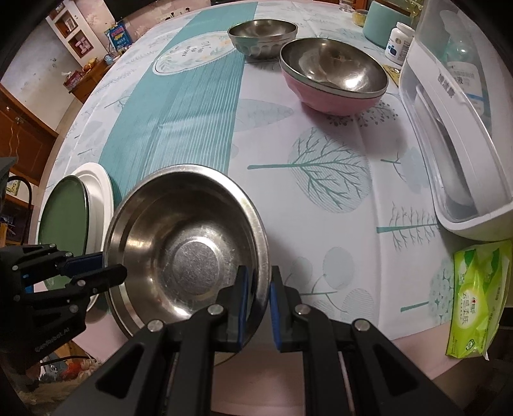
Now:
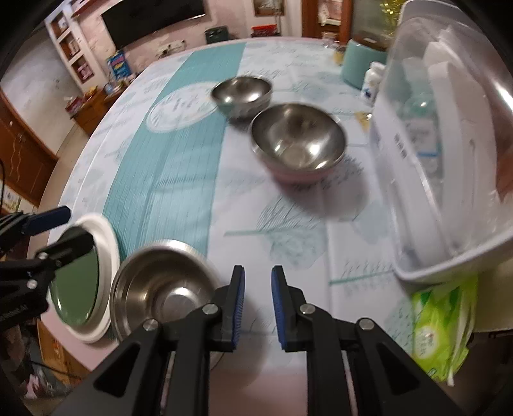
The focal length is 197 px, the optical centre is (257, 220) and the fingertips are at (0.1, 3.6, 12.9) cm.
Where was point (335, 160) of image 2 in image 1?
[377, 92]
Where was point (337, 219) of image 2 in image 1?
[379, 159]
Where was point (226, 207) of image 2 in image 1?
[249, 138]
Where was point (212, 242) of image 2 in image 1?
[233, 176]
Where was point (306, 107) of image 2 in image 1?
[339, 43]
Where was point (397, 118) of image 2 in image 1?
[439, 61]
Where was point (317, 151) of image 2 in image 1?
[355, 84]
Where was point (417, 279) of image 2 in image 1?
[468, 230]
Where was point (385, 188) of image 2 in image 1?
[422, 136]
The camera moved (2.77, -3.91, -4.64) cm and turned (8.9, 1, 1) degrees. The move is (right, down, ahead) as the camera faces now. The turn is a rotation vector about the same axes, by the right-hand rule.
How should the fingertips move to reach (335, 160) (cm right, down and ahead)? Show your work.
Match in image 1: (377, 92)
Lens distortion: too large to triangulate
Depth by eye ≈ 19.4 cm
Right of the camera ≈ 8.5 cm
Down from the camera ≈ -6.6 cm
From the fingertips = (right, down, depth) - fingertips = (8.5, -6.6, 19.4) - (0.1, 3.6, 12.9) = (8.4, -10.2, 6.5) cm
Would the fingertips close on that exact spot? no
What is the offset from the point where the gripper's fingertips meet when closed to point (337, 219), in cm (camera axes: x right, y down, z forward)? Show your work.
Match in image 1: (379, 159)
Lens distortion: too large to triangulate
Depth by eye ≈ 23.4 cm
Right of the camera ≈ 10.1 cm
Down from the camera ≈ -0.2 cm
From the fingertips = (right, down, depth) - fingertips = (10.1, -0.2, 23.4) - (0.1, 3.6, 12.9) = (10.0, -3.8, 10.5) cm
Would the fingertips close on that exact spot? no
